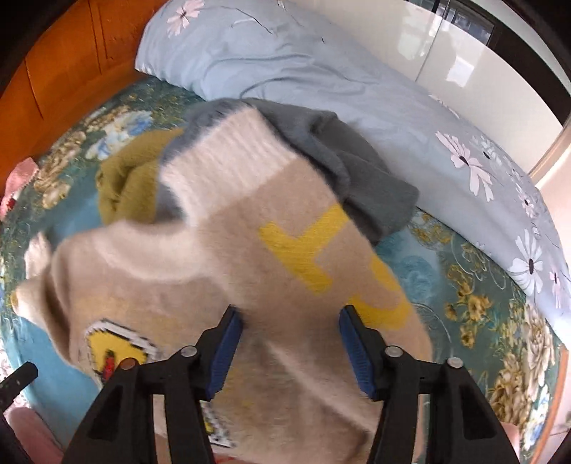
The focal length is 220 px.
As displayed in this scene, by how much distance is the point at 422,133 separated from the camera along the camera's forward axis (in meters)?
0.362

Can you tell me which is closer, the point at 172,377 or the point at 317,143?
the point at 172,377

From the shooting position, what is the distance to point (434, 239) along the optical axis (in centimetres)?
29.8

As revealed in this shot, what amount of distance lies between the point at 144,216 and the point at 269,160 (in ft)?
0.594

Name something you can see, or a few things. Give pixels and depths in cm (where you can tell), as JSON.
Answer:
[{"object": "sleeve cuff", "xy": [228, 156], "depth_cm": 13.1}, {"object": "orange wooden headboard", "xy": [71, 60]}, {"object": "light blue flowered duvet", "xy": [321, 71], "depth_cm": 38.6}, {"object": "sweater", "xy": [221, 271]}]

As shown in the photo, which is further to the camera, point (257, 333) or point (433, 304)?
point (433, 304)

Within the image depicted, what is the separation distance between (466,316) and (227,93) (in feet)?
2.015

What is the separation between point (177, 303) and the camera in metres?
0.127

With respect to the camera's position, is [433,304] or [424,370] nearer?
[424,370]

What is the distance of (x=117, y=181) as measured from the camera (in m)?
0.239

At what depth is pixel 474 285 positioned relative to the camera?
10.51 inches

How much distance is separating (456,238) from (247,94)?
48.4cm

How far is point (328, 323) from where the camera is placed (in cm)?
12.1

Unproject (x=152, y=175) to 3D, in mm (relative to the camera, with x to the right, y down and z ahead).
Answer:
(-169, -92, 220)

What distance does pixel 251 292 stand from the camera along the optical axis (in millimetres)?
121

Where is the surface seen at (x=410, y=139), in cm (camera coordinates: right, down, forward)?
(24.0, -21.5, 33.9)

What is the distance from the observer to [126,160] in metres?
0.240

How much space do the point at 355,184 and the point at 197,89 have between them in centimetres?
50.7
